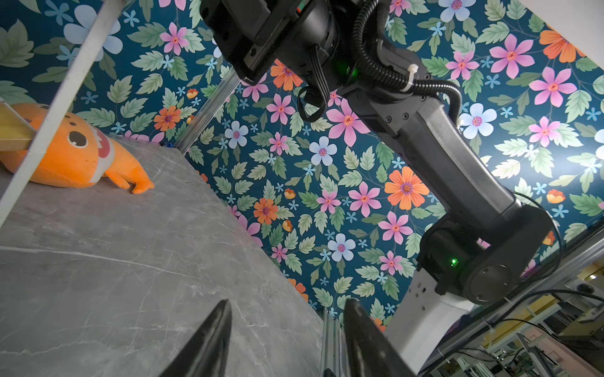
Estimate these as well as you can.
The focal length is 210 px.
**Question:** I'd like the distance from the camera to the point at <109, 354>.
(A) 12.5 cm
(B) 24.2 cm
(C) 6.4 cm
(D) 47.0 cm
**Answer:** (B) 24.2 cm

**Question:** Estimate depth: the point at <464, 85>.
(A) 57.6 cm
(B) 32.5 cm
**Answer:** (A) 57.6 cm

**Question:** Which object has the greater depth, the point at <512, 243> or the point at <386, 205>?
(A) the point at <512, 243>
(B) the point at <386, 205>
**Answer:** (B) the point at <386, 205>

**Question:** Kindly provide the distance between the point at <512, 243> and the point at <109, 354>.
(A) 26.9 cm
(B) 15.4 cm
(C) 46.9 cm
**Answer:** (C) 46.9 cm

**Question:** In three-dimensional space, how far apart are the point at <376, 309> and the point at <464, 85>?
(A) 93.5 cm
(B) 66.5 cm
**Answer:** (B) 66.5 cm

